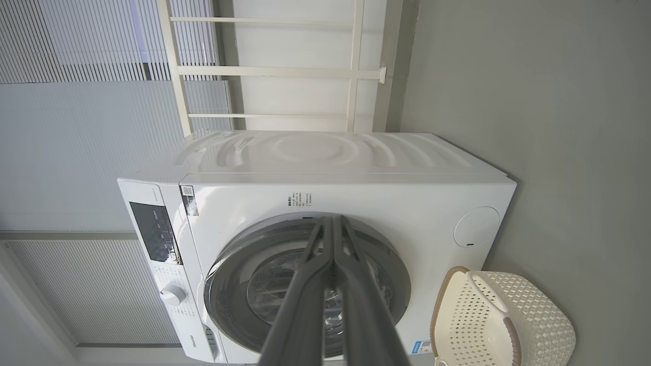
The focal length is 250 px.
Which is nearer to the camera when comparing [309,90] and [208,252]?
[208,252]

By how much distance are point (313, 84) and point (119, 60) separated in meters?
0.881

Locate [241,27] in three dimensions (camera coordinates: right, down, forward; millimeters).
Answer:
(-339, -640, 1030)

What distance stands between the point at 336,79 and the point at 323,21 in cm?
23.8

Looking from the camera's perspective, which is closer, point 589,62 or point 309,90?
point 589,62

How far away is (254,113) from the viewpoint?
3.852 ft

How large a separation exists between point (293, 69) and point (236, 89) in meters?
0.285

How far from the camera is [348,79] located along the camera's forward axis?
114.7 cm

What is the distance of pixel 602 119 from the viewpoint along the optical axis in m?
0.348

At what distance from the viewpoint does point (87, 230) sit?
145.1 cm

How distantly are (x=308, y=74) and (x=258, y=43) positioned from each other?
24.8cm

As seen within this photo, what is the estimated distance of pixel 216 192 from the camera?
17.06 inches

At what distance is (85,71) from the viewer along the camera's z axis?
1.104 metres

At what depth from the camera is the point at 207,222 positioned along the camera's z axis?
1.487 ft

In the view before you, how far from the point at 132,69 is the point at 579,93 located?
1522mm

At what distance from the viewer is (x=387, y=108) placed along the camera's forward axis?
43.95 inches

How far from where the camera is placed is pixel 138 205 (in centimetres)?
44.3

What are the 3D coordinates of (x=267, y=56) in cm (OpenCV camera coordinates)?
(-24.5, -54.7, 109.0)

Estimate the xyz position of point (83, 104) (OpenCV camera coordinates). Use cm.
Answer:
(-115.5, -36.5, 116.3)

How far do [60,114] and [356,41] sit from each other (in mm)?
1447
